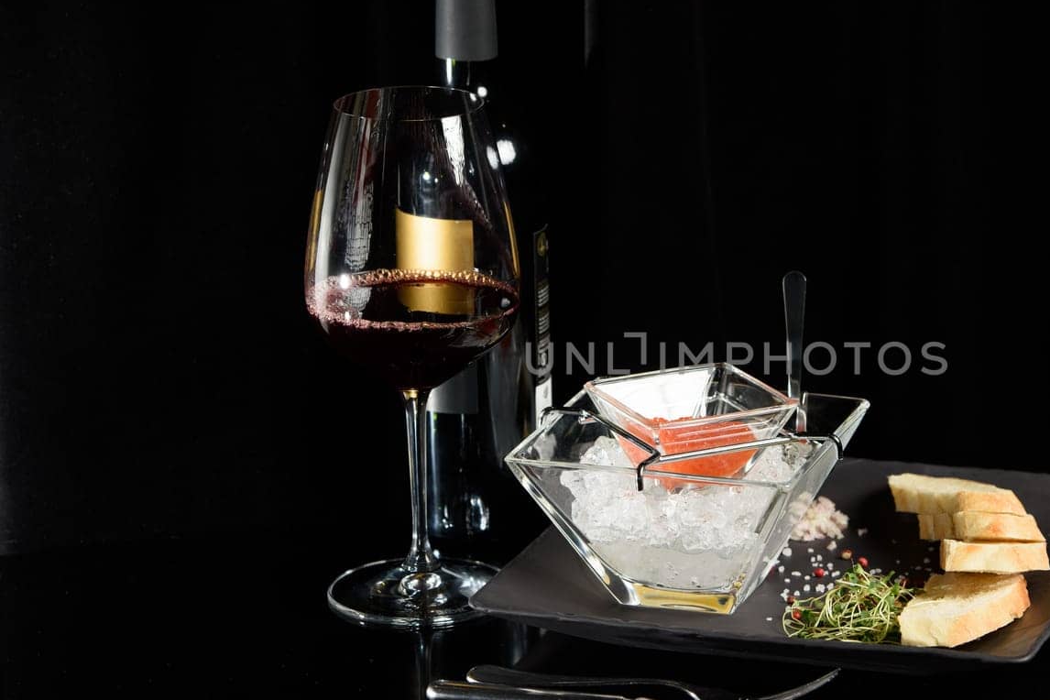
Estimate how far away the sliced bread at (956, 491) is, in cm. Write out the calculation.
Edge pixels: (891, 493), (1014, 493)
True size parallel to the image plane ≈ 6.3 cm
Size in the image = 1014 − 891 = 123 px
Focal length ≈ 3440 px
Distance = focal length × true size / size in the image = 3440 × 6.3 / 123 = 176.2 cm
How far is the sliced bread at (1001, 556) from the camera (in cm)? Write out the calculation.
Edge pixels: (940, 555), (1049, 559)
True size parallel to the image plane ≈ 5.3 cm
Size in the image = √((1049 − 940)² + (559 − 555)²) = 109 px
Distance = focal length × true size / size in the image = 3440 × 5.3 / 109 = 167.3 cm
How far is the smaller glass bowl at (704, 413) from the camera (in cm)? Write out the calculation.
Edge pixels: (590, 401), (799, 401)
True size parallel to the image plane ≈ 10.3 cm
Size in the image = 799 − 590 = 209 px
Distance = focal length × true size / size in the image = 3440 × 10.3 / 209 = 169.5 cm
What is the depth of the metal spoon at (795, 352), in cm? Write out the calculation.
Edge pixels: (795, 271), (795, 430)
True size parallel to the image plane ≈ 8.1 cm
Size in the image = 430 − 271 = 159 px
Distance = focal length × true size / size in the image = 3440 × 8.1 / 159 = 175.2 cm
